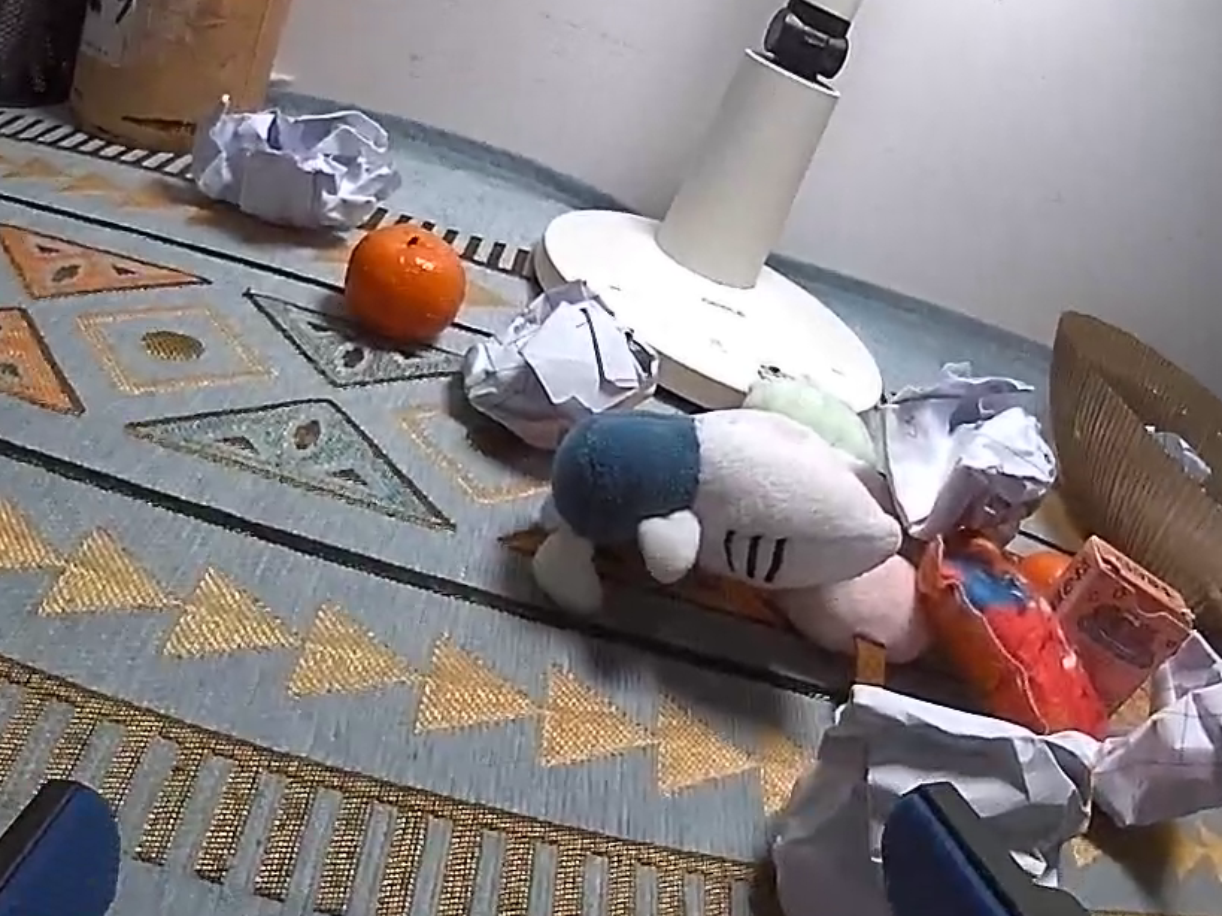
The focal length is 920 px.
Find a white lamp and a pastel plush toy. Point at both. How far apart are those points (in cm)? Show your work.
White lamp: pixel (682, 278), depth ~ 37.5 cm
Pastel plush toy: pixel (740, 493), depth ~ 19.6 cm
Difference across the image ~ 10.1 cm
Depth difference = 37.5 - 19.6 = 17.9 cm
Total distance = sqrt(difference across the image**2 + depth difference**2) = sqrt(10.1**2 + 17.9**2) = 20.6 cm
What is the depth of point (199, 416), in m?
0.231
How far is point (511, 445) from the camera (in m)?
0.267
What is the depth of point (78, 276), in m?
0.265
